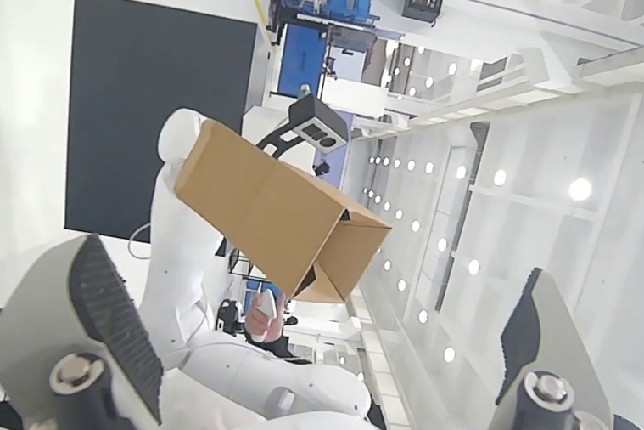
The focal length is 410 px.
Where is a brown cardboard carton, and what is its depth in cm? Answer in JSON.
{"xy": [310, 238], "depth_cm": 29.9}
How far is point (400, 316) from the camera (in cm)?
784.7
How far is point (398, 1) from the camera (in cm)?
575.3
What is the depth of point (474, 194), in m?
6.994
